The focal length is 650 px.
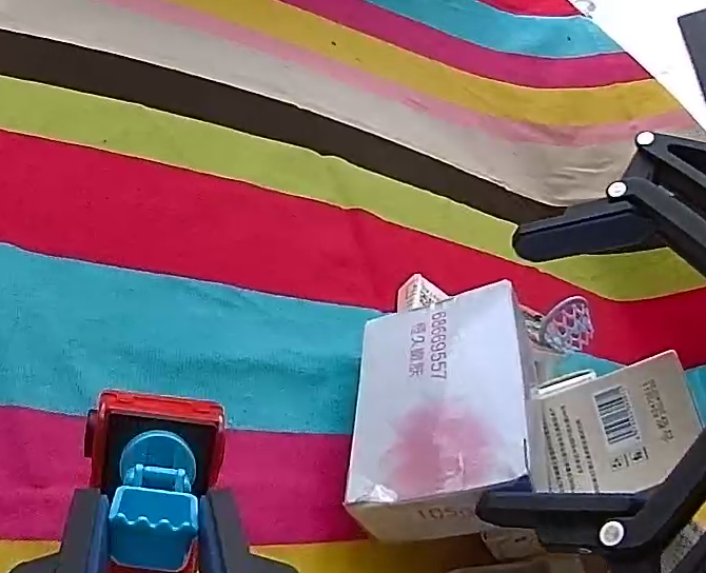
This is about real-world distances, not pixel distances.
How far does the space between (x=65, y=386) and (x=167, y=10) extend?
11.14 inches

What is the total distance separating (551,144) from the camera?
1.911 feet

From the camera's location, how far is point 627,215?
0.540ft

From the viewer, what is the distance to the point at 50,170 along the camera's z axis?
24.2 cm

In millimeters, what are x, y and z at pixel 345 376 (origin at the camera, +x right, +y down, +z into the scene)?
(-3, 38, 273)

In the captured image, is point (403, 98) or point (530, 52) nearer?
point (403, 98)

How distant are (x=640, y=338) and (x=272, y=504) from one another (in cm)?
42.4

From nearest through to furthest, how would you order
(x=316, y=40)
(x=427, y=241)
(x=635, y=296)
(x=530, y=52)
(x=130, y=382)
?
(x=130, y=382), (x=427, y=241), (x=316, y=40), (x=635, y=296), (x=530, y=52)

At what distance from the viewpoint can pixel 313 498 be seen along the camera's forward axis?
226mm

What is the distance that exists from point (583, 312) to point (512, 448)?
0.541ft

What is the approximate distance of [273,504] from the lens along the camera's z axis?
21.5 cm

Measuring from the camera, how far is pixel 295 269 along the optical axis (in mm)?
295

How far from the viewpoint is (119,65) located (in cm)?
31.8

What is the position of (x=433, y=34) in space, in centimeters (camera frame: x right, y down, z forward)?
(8.6, -22.9, 57.2)

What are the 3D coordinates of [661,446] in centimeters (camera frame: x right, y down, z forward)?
(12.1, 5.5, 22.4)

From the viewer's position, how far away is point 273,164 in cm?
33.8

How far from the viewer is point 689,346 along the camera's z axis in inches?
21.16

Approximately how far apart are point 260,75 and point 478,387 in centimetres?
25.9

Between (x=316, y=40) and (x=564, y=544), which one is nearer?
(x=564, y=544)

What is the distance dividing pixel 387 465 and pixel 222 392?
6.5 cm

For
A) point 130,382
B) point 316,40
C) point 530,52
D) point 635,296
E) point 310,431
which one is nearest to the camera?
point 130,382

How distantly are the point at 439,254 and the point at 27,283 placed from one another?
0.809 feet
